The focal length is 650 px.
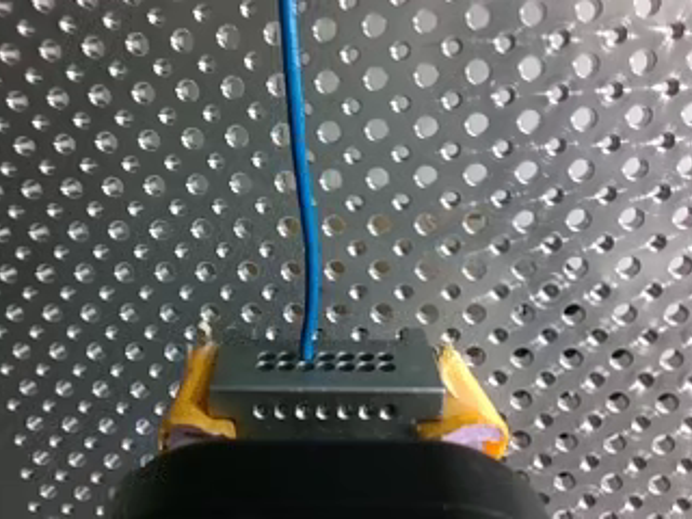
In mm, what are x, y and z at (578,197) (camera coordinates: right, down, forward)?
(93, -25, 268)

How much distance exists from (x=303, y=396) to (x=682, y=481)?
25.0 centimetres

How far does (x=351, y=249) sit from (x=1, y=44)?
17.8cm

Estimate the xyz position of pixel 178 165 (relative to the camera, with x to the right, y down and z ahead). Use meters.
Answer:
(-0.075, -0.042, 0.289)

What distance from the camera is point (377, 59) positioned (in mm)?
265

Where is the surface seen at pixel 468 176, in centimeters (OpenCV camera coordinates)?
(5.0, -3.4, 27.3)

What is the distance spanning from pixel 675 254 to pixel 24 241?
0.287 meters

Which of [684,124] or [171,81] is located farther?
[171,81]

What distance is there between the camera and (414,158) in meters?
0.272

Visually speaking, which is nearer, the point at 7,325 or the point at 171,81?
the point at 171,81

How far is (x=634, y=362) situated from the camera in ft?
0.925

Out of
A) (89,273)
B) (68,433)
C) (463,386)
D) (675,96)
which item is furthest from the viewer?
(68,433)

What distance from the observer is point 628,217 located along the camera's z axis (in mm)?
271

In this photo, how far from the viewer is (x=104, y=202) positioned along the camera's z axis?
0.294 meters

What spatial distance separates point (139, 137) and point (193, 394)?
0.638ft

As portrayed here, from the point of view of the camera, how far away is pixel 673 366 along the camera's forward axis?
28.2 centimetres

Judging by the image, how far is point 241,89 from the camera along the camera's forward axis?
0.903ft

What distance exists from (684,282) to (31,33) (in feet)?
0.962

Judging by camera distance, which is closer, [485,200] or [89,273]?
[485,200]

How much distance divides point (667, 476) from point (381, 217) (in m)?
0.170

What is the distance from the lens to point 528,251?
10.86 inches

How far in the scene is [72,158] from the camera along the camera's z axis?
291 mm

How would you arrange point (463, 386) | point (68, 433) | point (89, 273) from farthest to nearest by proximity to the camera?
point (68, 433) → point (89, 273) → point (463, 386)
